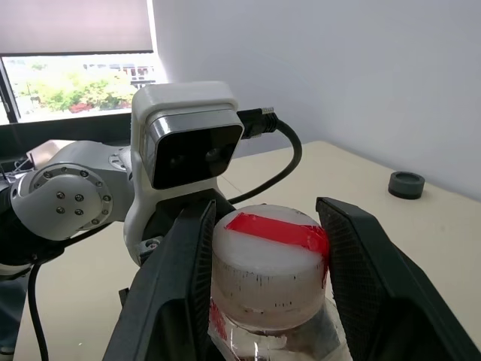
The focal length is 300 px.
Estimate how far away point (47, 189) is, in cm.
20.6
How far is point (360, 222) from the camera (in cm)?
7.5
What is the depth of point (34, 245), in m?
0.230
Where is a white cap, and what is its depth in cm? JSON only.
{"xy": [267, 289], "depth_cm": 8.0}
